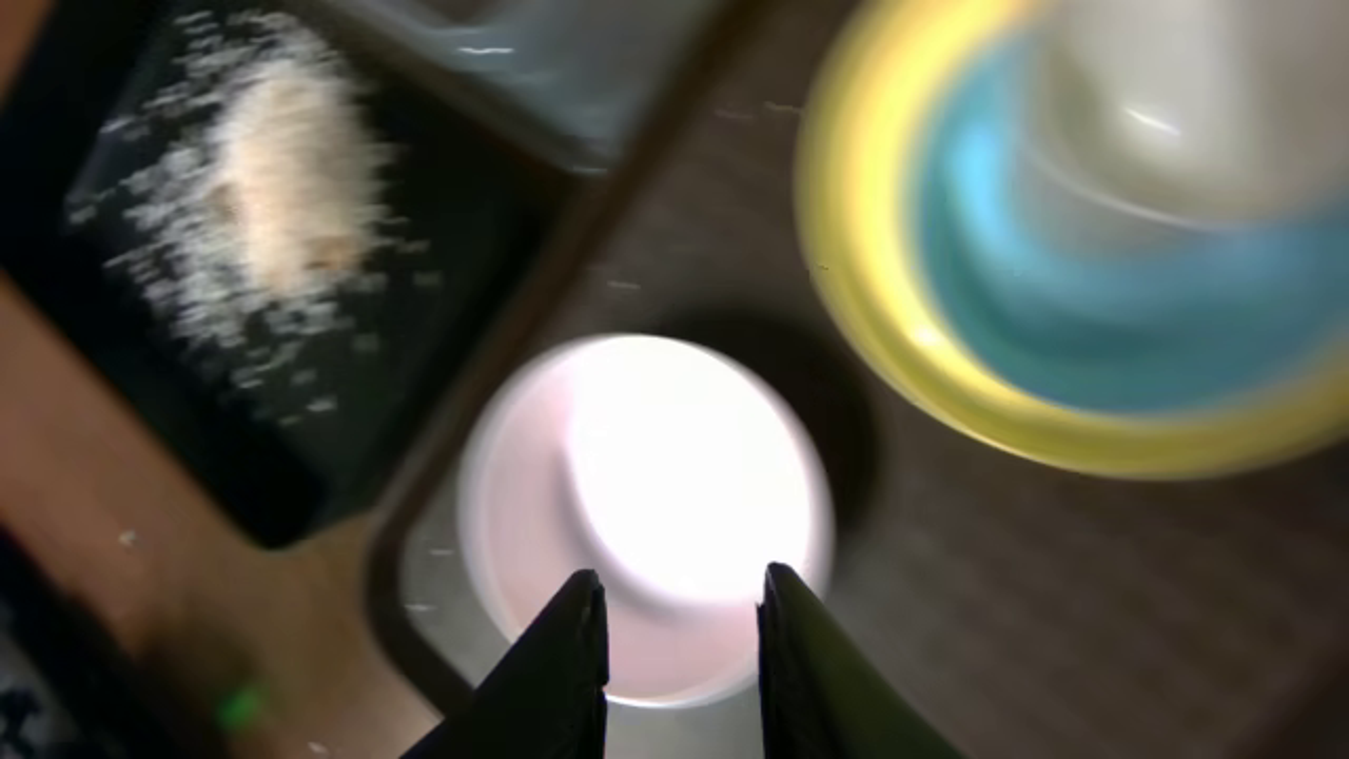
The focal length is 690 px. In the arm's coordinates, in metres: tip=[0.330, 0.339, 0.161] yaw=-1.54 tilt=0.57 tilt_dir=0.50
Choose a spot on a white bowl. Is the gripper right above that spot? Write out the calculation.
White bowl: at (643, 473)
Going straight down, the gripper lands at: (793, 502)
Offset right in the image ≈ -0.059 m
Offset up in the image ≈ 0.010 m
Image right, in the arm's axes = (cos(yaw), sin(yaw)) = (cos(-1.54), sin(-1.54)) = (0.031, -1.000)
Image up, in the arm's axes = (-sin(yaw), cos(yaw)) = (1.000, 0.031)
Move = offset right × image right + offset up × image up = -0.059 × (0.031, -1.000) + 0.010 × (1.000, 0.031) = (0.008, 0.059) m
New position = tip + move = (0.330, 0.339) + (0.008, 0.059) = (0.338, 0.398) m
Length of the move = √(0.008² + 0.059²) = 0.060 m
Lined up (within 0.02 m)? 0.060 ≥ 0.02, so no
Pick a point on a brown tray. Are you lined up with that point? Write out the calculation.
Brown tray: at (1099, 618)
Going straight down, the gripper lands at: (793, 502)
Offset right in the image ≈ 0.099 m
Offset up in the image ≈ -0.035 m
Image right, in the arm's axes = (cos(yaw), sin(yaw)) = (cos(-1.54), sin(-1.54)) = (0.031, -1.000)
Image up, in the arm's axes = (-sin(yaw), cos(yaw)) = (1.000, 0.031)
Move = offset right × image right + offset up × image up = 0.099 × (0.031, -1.000) + (-0.035) × (1.000, 0.031) = (-0.032, -0.100) m
New position = tip + move = (0.330, 0.339) + (-0.032, -0.100) = (0.298, 0.239) m
Length of the move = √((-0.032)² + (-0.100)²) = 0.105 m
Lined up (within 0.02 m)? 0.105 ≥ 0.02, so no
